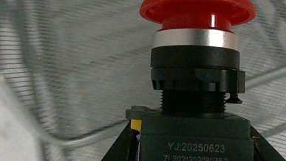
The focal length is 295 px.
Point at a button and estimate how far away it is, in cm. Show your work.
Pixel: (196, 13)
Endpoints: (140, 6), (255, 9)
Apparent span = √((255 - 140)² + (9 - 6)²) = 115 px
Real span ≈ 3.5 cm
Distance = focal length · real span / apparent span = 295 · 3.5 / 115 = 9.0 cm
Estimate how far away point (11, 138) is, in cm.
31.8
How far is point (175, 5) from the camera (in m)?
0.09
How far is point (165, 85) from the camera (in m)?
0.09
